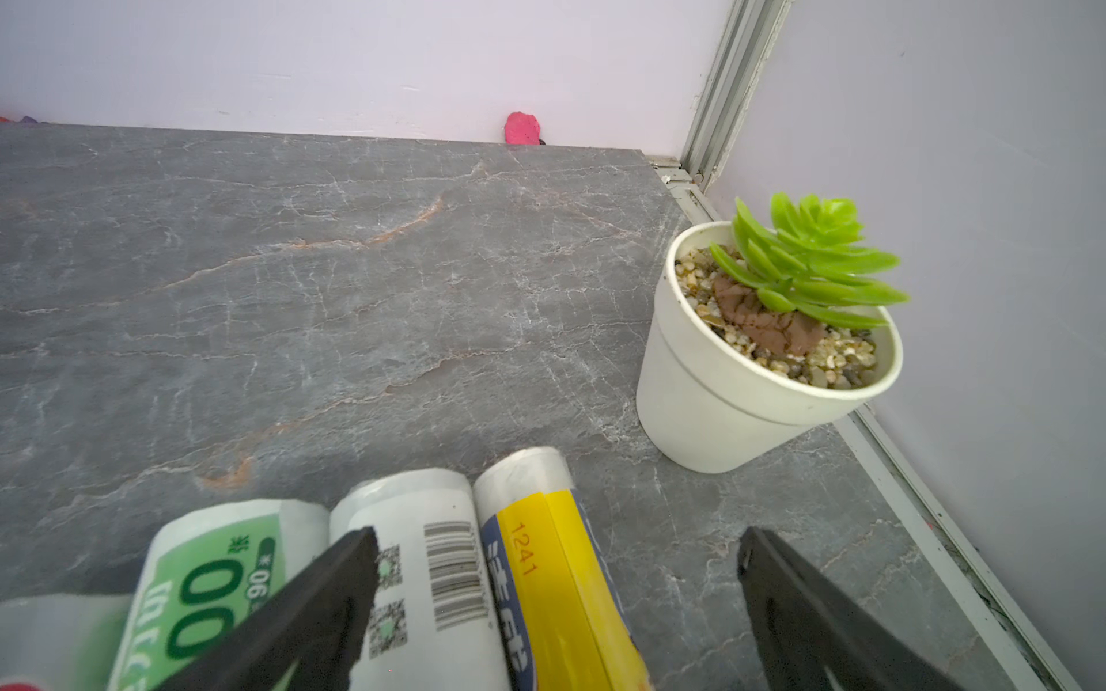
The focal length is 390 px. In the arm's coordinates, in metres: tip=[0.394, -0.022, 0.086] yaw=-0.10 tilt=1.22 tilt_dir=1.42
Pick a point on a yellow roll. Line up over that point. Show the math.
Yellow roll: at (556, 573)
Going straight down, the gripper lands at: (542, 592)
Gap right in the image ≈ 0.005 m
Gap up in the image ≈ 0.004 m
Image right, in the arm's axes = (cos(yaw), sin(yaw)) = (cos(-0.10), sin(-0.10)) = (0.995, -0.100)
Image up, in the arm's axes = (-sin(yaw), cos(yaw)) = (0.100, 0.995)
Move = gap right · image right + gap up · image up = 0.005 · (0.995, -0.100) + 0.004 · (0.100, 0.995) = (0.005, 0.003) m
Target = tip + move = (0.394, -0.022) + (0.005, 0.003) = (0.399, -0.019) m
Distance to move = √(0.005² + 0.003²) = 0.006 m
Lined up to begin with (within 0.02 m)? 0.006 < 0.02, so yes
